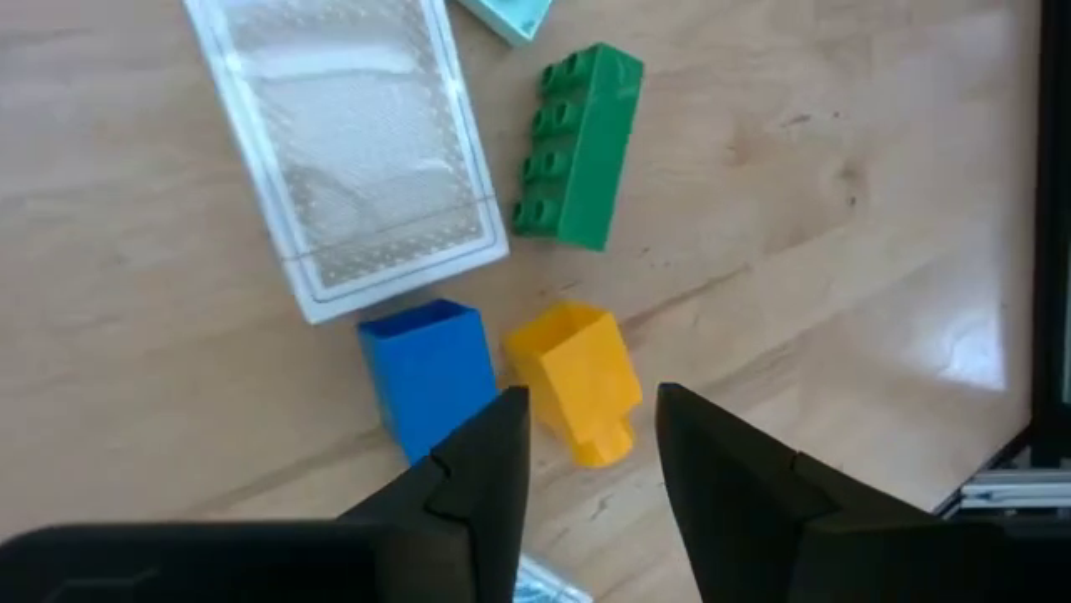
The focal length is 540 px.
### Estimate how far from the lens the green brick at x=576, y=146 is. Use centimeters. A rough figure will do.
17 cm

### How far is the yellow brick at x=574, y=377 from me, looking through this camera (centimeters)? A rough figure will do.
18 cm

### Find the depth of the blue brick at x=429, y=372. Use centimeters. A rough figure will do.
16 cm

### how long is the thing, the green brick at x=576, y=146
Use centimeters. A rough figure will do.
6 cm

